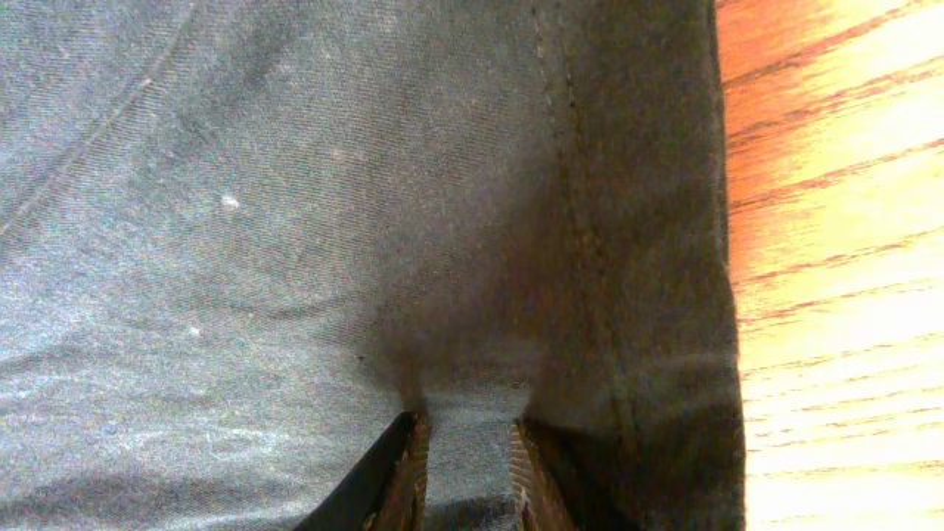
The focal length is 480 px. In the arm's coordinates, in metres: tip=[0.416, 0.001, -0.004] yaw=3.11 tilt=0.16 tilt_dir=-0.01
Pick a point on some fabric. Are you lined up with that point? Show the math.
Fabric: pixel (362, 204)
Spot straight below the gripper: (468, 430)
Gap right in the picture ≈ -0.017 m
Gap up in the picture ≈ 0.046 m
Picture right, in the arm's axes = (cos(yaw), sin(yaw)) = (cos(3.11), sin(3.11)) = (-1.000, 0.032)
Picture up, in the arm's axes = (-sin(yaw), cos(yaw)) = (-0.032, -1.000)
Move = gap right × picture right + gap up × picture up = -0.017 × (-1.000, 0.032) + 0.046 × (-0.032, -1.000) = (0.016, -0.047) m
New position = tip + move = (0.416, 0.001) + (0.016, -0.047) = (0.432, -0.046) m
Length of the move = √(0.016² + (-0.047)²) = 0.050 m
Lined up (within 0.02 m)? 0.050 ≥ 0.02, so no
